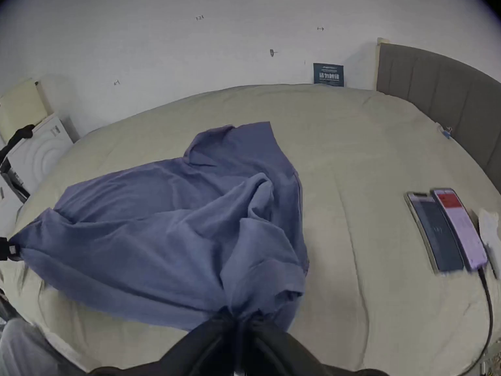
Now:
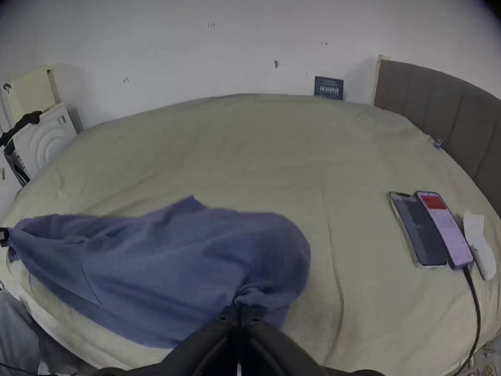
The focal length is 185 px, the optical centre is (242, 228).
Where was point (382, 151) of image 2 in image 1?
[394, 145]
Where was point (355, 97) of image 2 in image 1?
[356, 83]
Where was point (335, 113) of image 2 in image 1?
[339, 102]
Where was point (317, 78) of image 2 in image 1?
[316, 65]
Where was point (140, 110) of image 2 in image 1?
[135, 111]
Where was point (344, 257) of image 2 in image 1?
[367, 270]
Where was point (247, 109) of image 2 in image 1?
[247, 103]
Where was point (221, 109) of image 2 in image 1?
[220, 105]
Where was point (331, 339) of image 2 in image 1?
[356, 358]
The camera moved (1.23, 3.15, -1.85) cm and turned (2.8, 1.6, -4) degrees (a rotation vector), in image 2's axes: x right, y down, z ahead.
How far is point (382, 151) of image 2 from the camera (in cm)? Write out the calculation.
Same point in image 1: (394, 145)
Lens distortion: too large to triangulate
Depth by eye ≈ 32.5 cm
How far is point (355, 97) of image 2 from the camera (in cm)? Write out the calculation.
Same point in image 1: (356, 83)
Lens distortion: too large to triangulate
Depth by eye ≈ 78.9 cm
